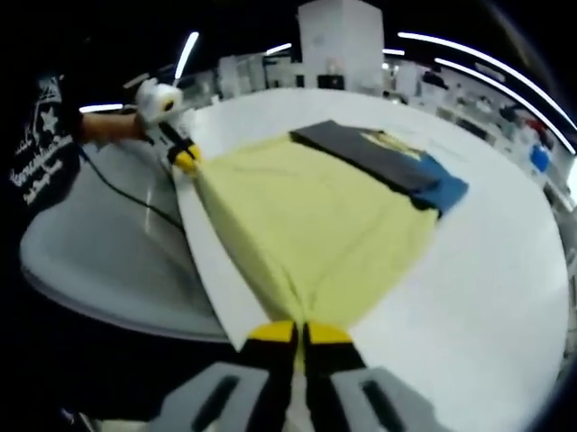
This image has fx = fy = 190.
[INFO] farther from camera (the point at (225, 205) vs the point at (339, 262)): The point at (225, 205).
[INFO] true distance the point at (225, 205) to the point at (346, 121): 43.3 cm.
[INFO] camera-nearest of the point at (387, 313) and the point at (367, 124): The point at (387, 313).
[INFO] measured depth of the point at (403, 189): 20.7 cm.
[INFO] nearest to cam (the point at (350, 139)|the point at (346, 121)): The point at (350, 139).
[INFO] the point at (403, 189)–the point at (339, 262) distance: 14.1 cm.
